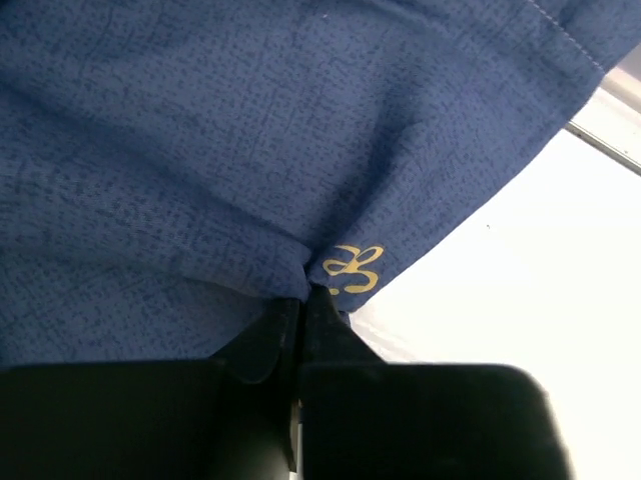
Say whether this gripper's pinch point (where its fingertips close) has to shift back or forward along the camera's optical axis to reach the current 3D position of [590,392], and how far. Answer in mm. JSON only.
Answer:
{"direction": "forward", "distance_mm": 20}

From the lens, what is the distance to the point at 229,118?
12.8 cm

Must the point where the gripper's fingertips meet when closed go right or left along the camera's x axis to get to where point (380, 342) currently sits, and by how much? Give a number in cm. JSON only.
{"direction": "right", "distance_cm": 2.8}

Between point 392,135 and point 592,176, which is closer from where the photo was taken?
point 392,135

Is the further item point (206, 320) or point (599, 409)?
point (599, 409)

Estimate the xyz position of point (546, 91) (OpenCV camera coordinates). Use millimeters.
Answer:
(77, -53, 134)

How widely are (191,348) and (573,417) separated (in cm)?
16.2

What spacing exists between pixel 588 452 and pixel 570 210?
0.107 m

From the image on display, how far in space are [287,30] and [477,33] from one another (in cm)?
6.3

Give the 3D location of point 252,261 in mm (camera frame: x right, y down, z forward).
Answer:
(-22, 5, 121)

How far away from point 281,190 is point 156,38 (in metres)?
0.061

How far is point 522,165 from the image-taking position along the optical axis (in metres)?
0.139

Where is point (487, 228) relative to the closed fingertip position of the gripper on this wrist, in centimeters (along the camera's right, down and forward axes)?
(7.1, -2.3, 0.6)

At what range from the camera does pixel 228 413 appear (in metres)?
0.044

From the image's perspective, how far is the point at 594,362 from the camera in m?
0.168

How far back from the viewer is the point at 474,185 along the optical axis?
137 mm

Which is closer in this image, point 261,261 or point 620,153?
point 261,261

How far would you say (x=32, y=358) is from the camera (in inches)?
4.94

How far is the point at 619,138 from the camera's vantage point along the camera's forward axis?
157 mm

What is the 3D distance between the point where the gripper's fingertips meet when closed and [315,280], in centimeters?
2.0

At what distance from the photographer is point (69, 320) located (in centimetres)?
12.6

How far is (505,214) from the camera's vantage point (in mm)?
156

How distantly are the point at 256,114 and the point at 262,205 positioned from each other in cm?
3.0

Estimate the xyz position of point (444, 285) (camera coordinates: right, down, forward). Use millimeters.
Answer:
(48, 16, 156)

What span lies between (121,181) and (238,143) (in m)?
0.038
